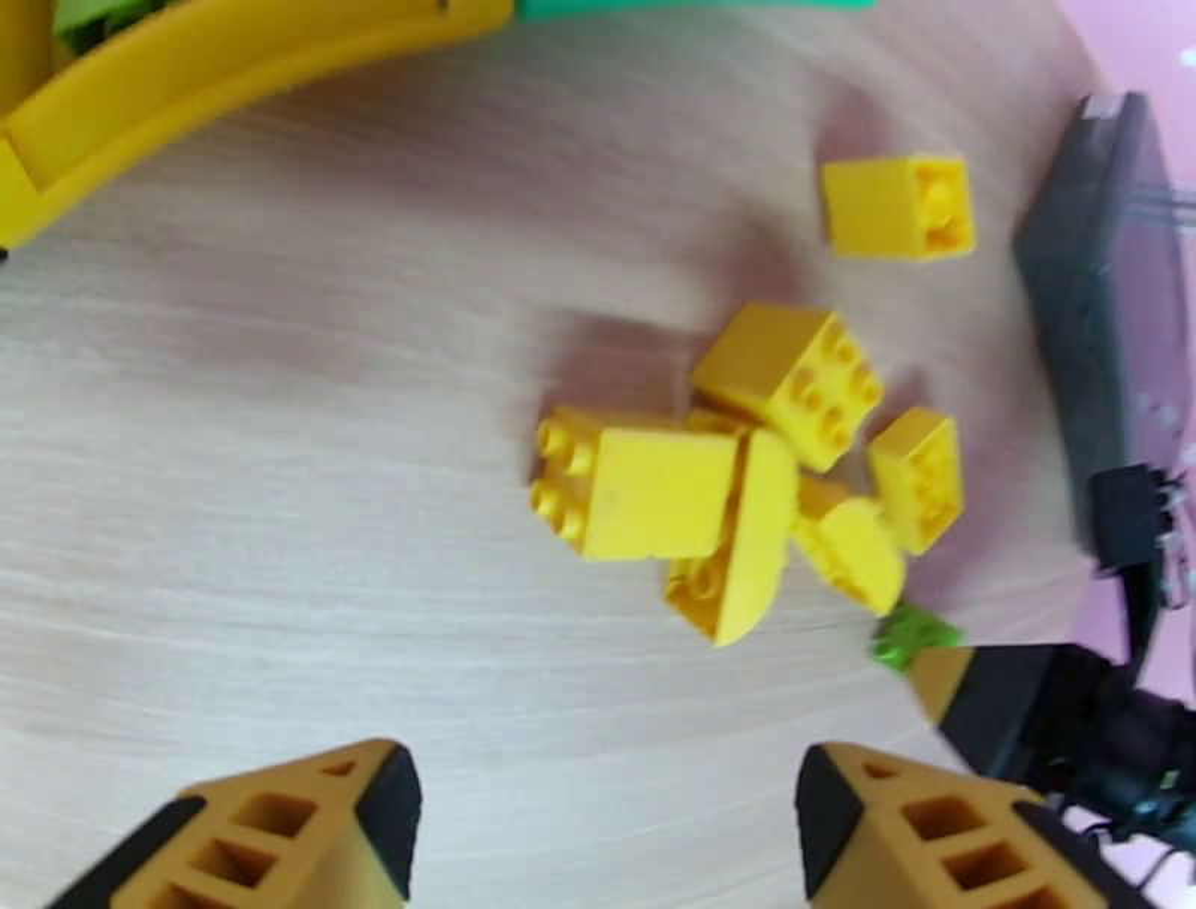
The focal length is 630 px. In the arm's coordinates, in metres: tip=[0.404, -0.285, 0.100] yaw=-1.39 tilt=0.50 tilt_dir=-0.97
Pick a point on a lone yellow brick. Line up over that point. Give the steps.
Lone yellow brick: at (897, 207)
Where the gripper would land: (460, 561)
Offset right in the picture ≈ 0.119 m
Offset up in the picture ≈ 0.101 m
Picture right, in the arm's axes = (cos(yaw), sin(yaw)) = (cos(-1.39), sin(-1.39)) = (0.180, -0.984)
Picture up, in the arm's axes = (-sin(yaw), cos(yaw)) = (0.984, 0.180)
Move = offset right × picture right + offset up × picture up = 0.119 × (0.180, -0.984) + 0.101 × (0.984, 0.180) = (0.121, -0.099) m
Goal = tip + move = (0.404, -0.285) + (0.121, -0.099) = (0.525, -0.384) m
Distance to move = √(0.121² + (-0.099)²) = 0.156 m
Lined up before the move (within 0.02 m)? 0.156 ≥ 0.02, so no
